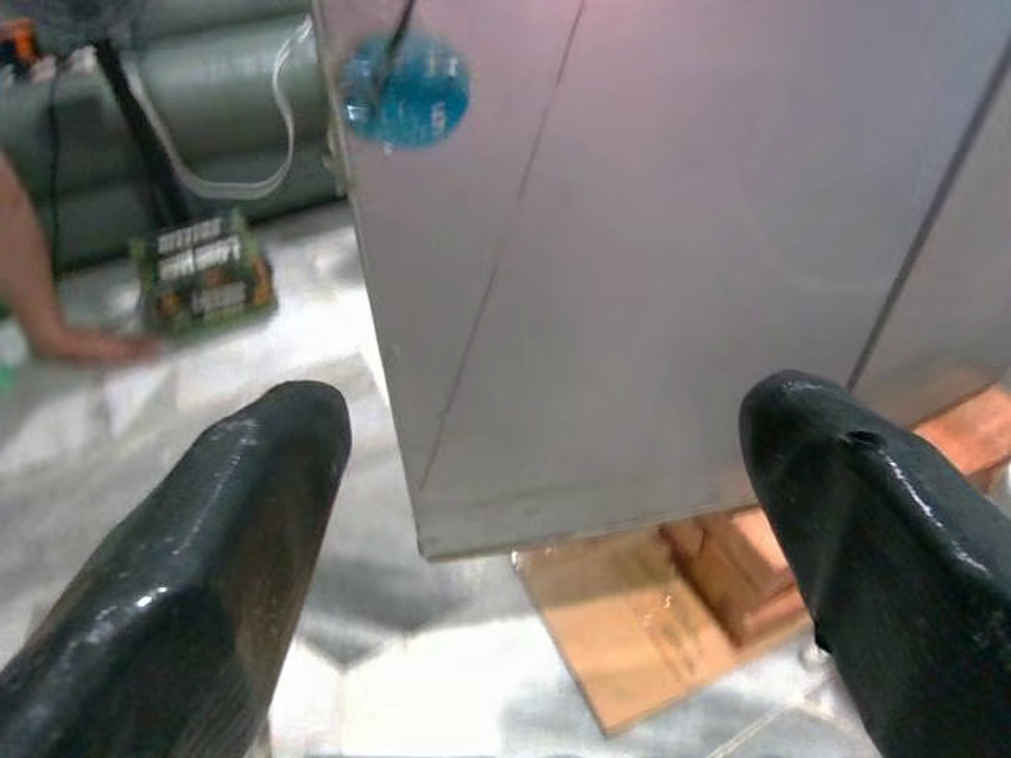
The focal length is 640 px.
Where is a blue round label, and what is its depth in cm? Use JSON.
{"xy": [403, 90], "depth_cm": 32.1}
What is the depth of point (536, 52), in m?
0.331
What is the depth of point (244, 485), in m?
0.066
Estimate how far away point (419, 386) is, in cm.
47.2
